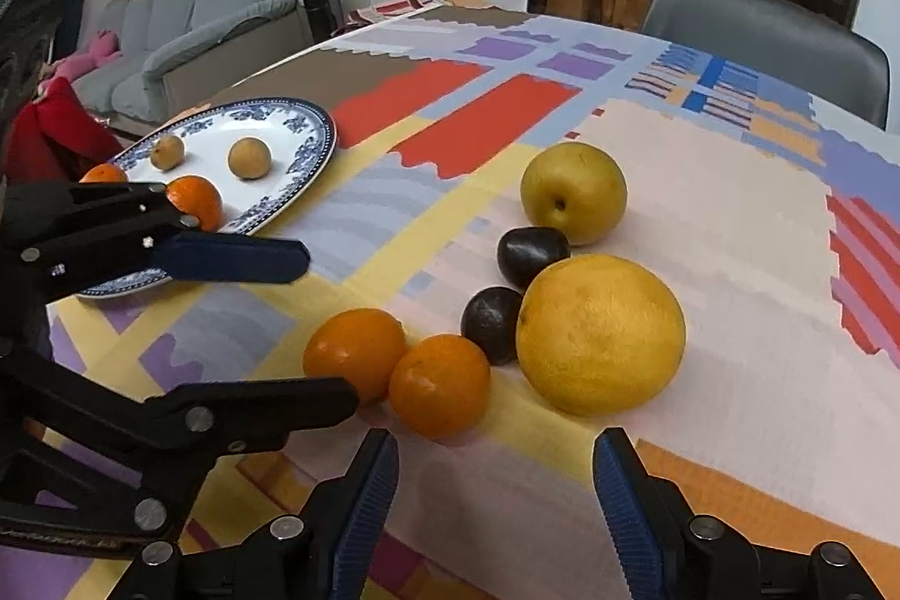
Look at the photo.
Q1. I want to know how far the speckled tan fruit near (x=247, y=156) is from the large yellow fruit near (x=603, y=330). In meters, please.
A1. approximately 0.23 meters

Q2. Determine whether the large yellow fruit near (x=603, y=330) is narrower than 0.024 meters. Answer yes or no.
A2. no

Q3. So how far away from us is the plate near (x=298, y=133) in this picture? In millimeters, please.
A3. approximately 274 millimeters

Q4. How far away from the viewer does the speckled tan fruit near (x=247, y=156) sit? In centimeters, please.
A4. approximately 24 centimeters

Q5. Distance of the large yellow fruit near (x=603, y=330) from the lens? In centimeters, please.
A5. approximately 12 centimeters

